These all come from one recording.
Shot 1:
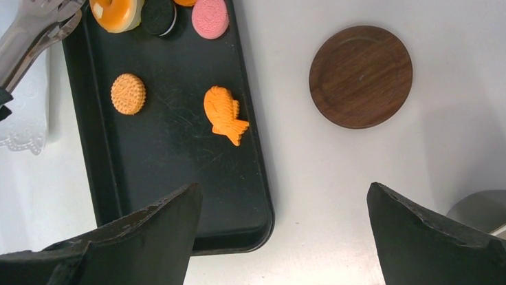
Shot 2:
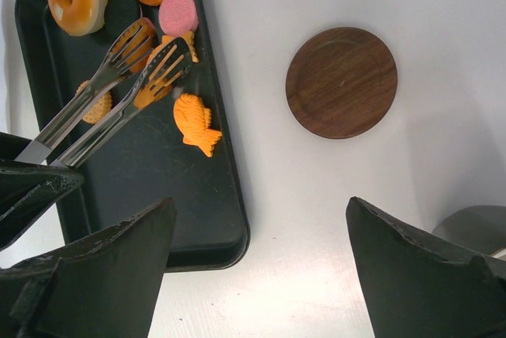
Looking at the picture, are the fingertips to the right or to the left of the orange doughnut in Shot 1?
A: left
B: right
B
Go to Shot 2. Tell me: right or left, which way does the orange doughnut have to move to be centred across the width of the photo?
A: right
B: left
A
